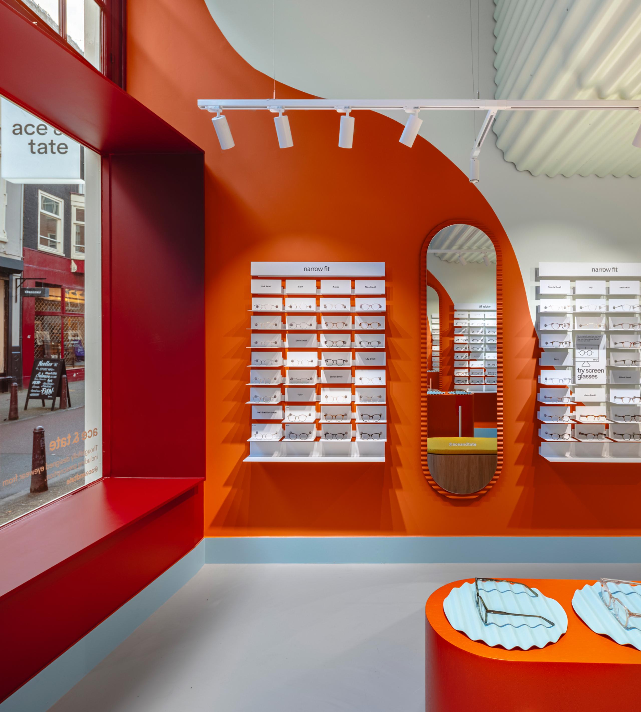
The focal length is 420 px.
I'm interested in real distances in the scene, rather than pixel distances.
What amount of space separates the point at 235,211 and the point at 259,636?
2859 mm

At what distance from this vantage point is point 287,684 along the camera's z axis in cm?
205

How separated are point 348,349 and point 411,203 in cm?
123

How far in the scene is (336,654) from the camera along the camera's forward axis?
2.25 m

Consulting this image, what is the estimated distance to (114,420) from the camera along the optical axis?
3088 millimetres

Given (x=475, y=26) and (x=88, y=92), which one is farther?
(x=475, y=26)

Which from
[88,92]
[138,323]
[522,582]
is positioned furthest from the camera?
[138,323]

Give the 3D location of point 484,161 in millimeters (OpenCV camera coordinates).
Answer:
(1277, -1516, 3248)

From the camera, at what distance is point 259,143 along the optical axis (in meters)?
3.19

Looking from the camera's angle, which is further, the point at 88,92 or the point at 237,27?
the point at 237,27

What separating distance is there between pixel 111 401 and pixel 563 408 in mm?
3388

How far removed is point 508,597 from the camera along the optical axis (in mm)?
1729

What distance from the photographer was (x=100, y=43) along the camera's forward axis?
3.01m

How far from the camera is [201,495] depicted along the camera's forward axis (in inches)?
125

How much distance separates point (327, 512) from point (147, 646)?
1.43m

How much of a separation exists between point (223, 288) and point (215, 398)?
856 millimetres

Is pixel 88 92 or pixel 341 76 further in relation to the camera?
pixel 341 76

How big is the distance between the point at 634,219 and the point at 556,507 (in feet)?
7.64

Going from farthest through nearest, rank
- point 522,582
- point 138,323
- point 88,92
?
point 138,323
point 88,92
point 522,582

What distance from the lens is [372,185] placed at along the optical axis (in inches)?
127

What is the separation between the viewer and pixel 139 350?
3082mm

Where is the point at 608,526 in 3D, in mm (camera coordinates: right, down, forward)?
(2252, 1332, 3254)

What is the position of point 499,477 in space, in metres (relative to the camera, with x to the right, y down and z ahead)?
(1.40, 0.95, 3.25)
